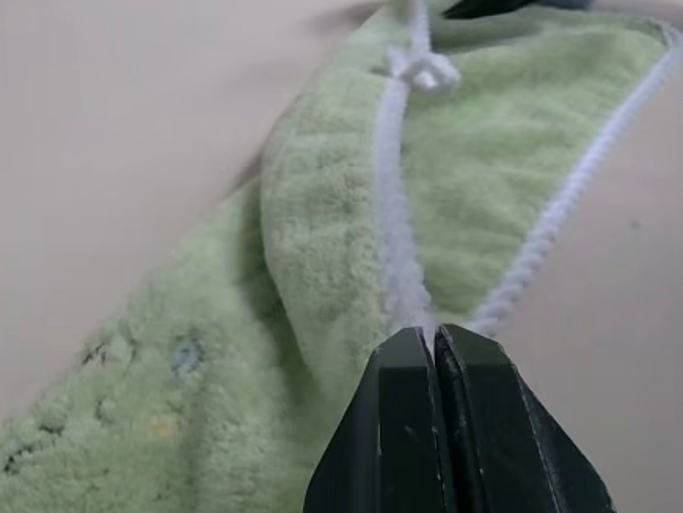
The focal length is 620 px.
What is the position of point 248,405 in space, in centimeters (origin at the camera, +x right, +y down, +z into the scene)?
(-2.3, 3.8, 15.6)

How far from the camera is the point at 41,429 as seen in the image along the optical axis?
165 mm

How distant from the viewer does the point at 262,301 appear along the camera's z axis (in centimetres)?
19.4

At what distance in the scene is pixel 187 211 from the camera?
245 millimetres

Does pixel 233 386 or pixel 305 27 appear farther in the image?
pixel 305 27

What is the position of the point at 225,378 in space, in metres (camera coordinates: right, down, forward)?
(-0.031, 0.033, 0.165)

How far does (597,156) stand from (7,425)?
24.3 centimetres

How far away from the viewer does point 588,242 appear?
0.730 ft

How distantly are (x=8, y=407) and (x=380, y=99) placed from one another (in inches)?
6.86

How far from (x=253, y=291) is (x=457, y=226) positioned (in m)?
0.076

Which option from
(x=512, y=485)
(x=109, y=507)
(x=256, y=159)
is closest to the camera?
(x=512, y=485)

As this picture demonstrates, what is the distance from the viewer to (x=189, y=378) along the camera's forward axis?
0.171m

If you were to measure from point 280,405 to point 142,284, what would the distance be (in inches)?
3.18

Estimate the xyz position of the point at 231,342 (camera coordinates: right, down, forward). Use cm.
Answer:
(-3.1, 2.5, 17.7)

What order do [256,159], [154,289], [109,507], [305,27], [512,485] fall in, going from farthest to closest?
[305,27]
[256,159]
[154,289]
[109,507]
[512,485]

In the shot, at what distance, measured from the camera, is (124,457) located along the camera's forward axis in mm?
154

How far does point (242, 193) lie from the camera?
9.69 inches

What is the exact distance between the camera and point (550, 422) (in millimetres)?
69

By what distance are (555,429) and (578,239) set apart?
0.558ft

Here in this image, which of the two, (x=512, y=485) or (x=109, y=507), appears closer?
(x=512, y=485)

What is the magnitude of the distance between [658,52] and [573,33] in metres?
0.049

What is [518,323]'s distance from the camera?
189 mm

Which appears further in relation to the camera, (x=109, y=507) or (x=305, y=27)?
(x=305, y=27)
